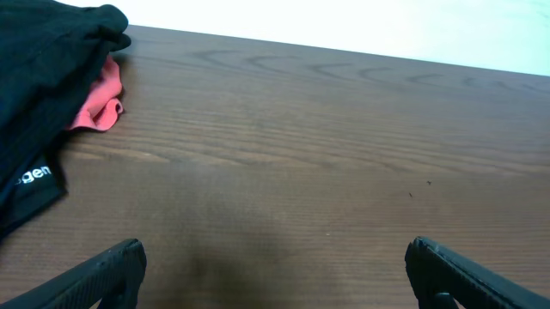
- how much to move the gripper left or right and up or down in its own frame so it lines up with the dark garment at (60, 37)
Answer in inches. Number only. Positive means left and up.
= +8.1, +2.3
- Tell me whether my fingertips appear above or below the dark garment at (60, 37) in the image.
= below
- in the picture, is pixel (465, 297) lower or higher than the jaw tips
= lower
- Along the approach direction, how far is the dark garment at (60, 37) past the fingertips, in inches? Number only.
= 8.4
